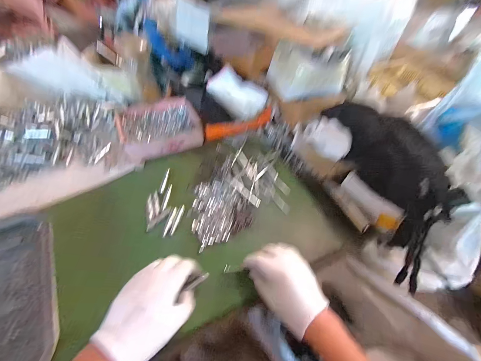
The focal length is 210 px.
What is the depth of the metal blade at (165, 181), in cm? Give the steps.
Endpoints: (169, 168), (160, 194)
True size ≈ 5.8 cm
Apparent size = sqrt((169 - 160)^2 + (194 - 168)^2) = 28 px
Depth = focal length * true size / apparent size = 210 * 5.8 / 28 = 43.5 cm
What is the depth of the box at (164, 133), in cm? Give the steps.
Endpoints: (119, 138), (199, 117)
True size ≈ 20.4 cm
Apparent size = sqrt((199 - 119)^2 + (138 - 117)^2) = 83 px
Depth = focal length * true size / apparent size = 210 * 20.4 / 83 = 51.6 cm
